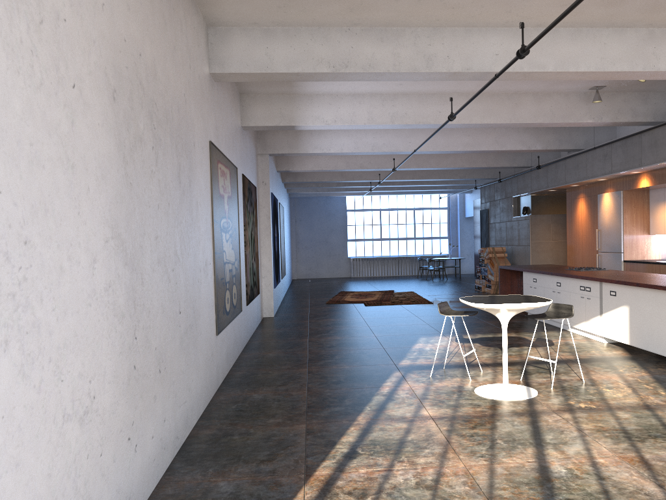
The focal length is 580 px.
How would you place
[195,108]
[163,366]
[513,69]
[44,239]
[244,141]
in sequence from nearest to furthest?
[44,239], [163,366], [195,108], [513,69], [244,141]

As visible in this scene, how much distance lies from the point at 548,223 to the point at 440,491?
12.7m

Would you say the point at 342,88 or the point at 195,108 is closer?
the point at 195,108

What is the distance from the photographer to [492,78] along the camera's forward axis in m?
6.34

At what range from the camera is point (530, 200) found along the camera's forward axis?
50.4 ft

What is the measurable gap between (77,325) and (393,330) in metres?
7.76

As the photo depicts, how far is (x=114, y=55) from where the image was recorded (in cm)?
320

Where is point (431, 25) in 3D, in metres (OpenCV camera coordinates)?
(0.83, -2.66, 6.48)

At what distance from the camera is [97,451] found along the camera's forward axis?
2.79 meters

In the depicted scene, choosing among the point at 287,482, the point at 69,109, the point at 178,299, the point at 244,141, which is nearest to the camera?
the point at 69,109

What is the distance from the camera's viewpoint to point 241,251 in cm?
881

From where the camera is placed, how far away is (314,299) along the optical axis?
51.9 feet

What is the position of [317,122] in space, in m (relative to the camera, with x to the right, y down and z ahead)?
(-0.65, -2.28, 9.35)

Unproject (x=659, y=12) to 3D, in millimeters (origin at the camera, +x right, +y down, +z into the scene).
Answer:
(3283, -2721, 6260)

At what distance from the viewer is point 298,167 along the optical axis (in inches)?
593

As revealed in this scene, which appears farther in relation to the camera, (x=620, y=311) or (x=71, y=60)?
(x=620, y=311)

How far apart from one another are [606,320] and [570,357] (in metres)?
1.13

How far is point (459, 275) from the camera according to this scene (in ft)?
75.7

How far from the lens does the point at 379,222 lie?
25.7m

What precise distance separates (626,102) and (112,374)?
9488 mm

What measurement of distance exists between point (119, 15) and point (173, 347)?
231 cm

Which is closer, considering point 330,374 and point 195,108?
point 195,108

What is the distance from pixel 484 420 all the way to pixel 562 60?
4.26m
